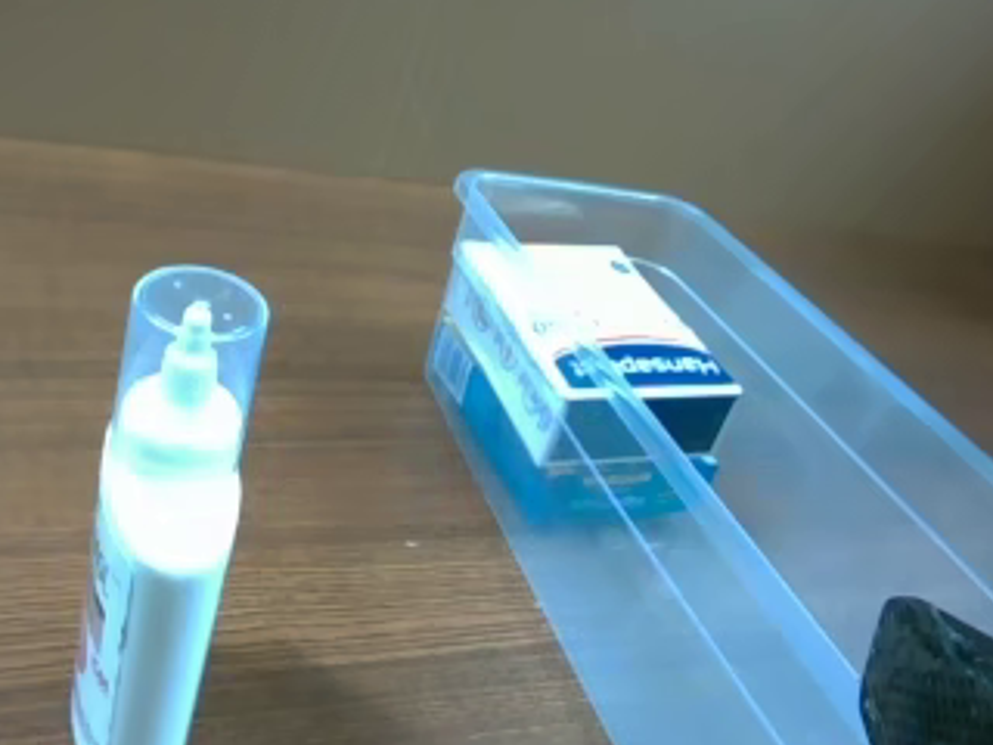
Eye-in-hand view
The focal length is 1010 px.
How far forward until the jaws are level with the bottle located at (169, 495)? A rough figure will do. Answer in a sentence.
To be level with the bottle located at (169, 495), the gripper must still advance 10 cm.
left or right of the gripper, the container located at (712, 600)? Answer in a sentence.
In the photo, the container located at (712, 600) is found to the right of the gripper.
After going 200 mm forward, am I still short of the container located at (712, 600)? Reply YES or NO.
NO
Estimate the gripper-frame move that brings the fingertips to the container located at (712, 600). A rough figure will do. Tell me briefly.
It's 9 cm right, 12 cm down and 14 cm forward.
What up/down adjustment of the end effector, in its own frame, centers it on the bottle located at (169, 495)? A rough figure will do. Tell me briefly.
It's 6 cm down in the gripper's frame.
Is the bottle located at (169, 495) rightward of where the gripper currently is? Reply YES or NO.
NO
